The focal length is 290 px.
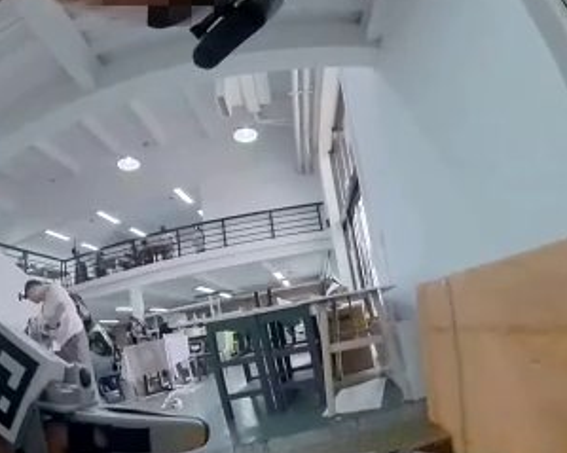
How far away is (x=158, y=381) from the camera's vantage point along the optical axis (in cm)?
389.3

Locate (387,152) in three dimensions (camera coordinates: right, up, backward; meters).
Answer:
(0.707, 0.556, -2.007)

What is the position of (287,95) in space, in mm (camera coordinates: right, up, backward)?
(-30, 2738, -6261)

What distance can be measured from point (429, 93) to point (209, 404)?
3027mm

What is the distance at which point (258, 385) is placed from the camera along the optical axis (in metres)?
2.064

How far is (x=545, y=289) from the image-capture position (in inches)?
20.70

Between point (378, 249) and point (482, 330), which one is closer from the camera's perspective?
point (482, 330)

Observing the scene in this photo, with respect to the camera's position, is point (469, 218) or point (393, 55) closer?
point (469, 218)

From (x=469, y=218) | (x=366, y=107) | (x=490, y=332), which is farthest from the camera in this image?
(x=366, y=107)

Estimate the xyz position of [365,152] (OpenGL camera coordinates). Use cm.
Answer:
(71.7, 71.0, -266.7)

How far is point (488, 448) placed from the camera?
0.676 metres

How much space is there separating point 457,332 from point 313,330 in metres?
1.181

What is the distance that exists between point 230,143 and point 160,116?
1.777 metres

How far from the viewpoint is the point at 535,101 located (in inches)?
23.87

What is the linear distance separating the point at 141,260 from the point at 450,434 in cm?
807.0

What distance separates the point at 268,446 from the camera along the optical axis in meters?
1.341

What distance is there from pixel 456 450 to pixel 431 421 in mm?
254

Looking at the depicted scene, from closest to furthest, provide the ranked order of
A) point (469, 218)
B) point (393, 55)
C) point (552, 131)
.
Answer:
point (552, 131), point (469, 218), point (393, 55)

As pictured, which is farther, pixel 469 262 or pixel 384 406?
pixel 384 406

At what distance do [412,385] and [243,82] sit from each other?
5.945 m

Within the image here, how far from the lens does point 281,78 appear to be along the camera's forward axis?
5797mm

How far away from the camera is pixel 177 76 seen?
2064 mm

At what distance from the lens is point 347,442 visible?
1226 mm
